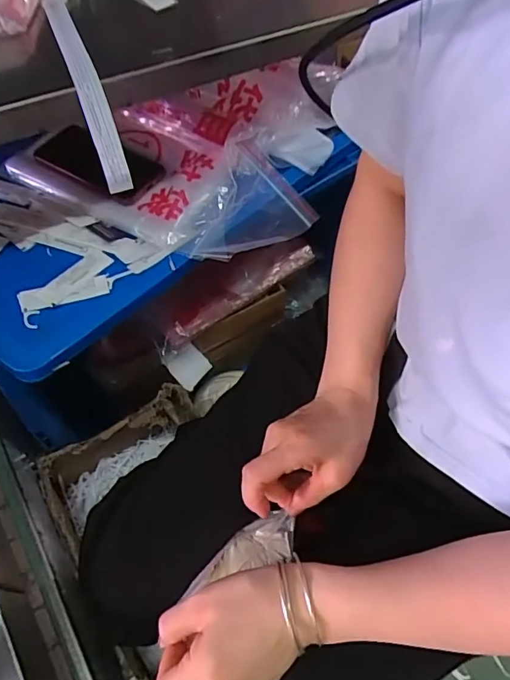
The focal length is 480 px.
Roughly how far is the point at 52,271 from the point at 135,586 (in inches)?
13.82

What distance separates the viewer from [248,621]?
31.5cm

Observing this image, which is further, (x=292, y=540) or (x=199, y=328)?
(x=199, y=328)

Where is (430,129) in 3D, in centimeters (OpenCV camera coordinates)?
(9.7, -11.6, 26.2)

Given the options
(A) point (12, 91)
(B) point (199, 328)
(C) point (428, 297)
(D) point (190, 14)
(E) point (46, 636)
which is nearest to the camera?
(C) point (428, 297)

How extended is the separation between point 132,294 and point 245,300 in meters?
0.290

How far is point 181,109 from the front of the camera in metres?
0.620

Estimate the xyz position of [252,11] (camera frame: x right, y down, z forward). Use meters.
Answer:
(-0.004, -0.433, 0.623)

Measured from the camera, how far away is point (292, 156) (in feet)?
2.063

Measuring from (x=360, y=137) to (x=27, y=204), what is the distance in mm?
445

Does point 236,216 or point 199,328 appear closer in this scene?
point 236,216

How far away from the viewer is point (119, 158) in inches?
17.18

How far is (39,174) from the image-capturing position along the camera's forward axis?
0.618 m

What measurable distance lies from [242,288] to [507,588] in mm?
539

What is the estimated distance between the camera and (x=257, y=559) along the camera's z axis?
1.417 feet

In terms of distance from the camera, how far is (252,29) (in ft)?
2.205

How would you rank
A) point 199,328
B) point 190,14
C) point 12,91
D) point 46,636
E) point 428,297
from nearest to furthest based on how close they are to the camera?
1. point 428,297
2. point 46,636
3. point 12,91
4. point 190,14
5. point 199,328

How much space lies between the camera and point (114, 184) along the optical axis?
1.441 ft

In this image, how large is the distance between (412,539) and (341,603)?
0.410ft

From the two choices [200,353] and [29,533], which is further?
[200,353]

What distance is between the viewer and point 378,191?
1.291ft

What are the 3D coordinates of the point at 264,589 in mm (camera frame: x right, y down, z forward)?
(6, 168, 324)

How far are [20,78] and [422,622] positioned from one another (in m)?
0.620
